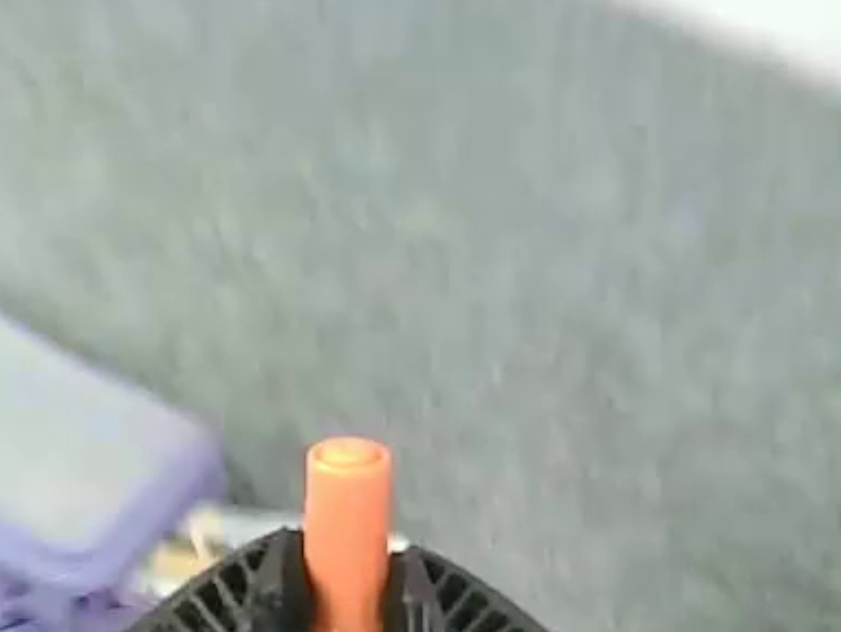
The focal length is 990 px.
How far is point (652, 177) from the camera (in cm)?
43.8
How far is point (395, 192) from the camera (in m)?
0.422
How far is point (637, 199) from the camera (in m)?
0.433
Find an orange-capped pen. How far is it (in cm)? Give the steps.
Pixel: (346, 507)
Edge pixels: (304, 552), (388, 552)
Span in pixels = 388 - 304 = 84 px
Actual span ≈ 1.1 cm
Distance from the camera = focal length · actual span / span in pixels = 990 · 1.1 / 84 = 13.0 cm
